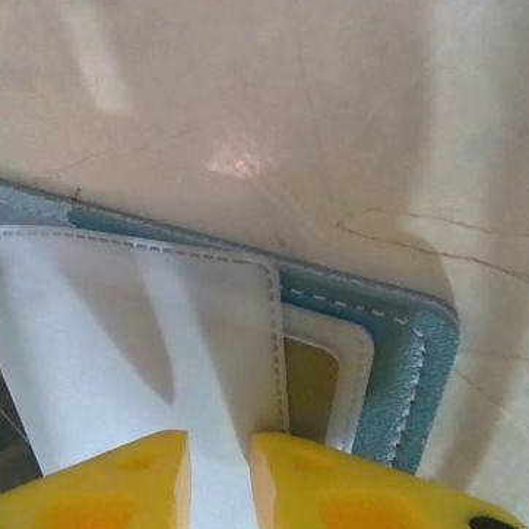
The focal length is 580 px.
Q1. Is the holder at (405, 374) out of reach for the gripper fingertips if they can only go 1.6 cm in a straight line? Format: JSON
A1. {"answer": true}

Q2. In comparison with the olive card at (310, 389), is the holder at (405, 374) positioned left or right in the photo? Format: JSON
A2. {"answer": "right"}

